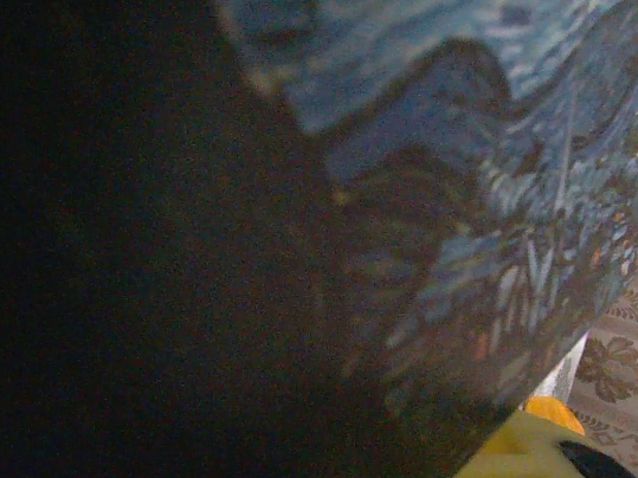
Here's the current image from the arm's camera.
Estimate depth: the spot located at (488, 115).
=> 4.7cm
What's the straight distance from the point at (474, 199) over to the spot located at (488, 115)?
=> 0.9cm
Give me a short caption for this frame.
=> Close-up of a swirly painted print
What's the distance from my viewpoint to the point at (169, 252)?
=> 3.3cm
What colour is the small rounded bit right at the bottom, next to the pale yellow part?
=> It's orange.
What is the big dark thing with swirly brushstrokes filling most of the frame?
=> It's a surface printed with a picture that looks like Van Gogh's The Starry Night.
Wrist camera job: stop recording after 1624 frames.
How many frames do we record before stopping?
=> Recording stops after 1624 frames.
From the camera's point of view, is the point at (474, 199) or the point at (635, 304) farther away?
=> the point at (635, 304)
